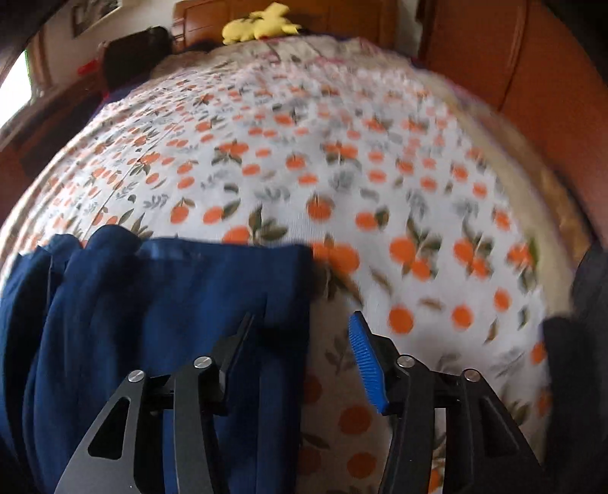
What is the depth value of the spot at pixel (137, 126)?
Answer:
Roughly 362mm from the viewpoint.
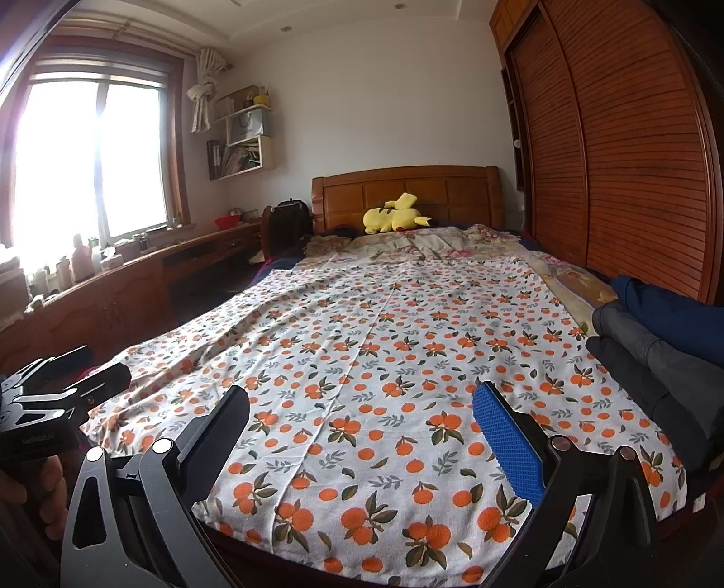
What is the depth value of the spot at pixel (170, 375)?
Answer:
Roughly 519mm from the viewpoint.
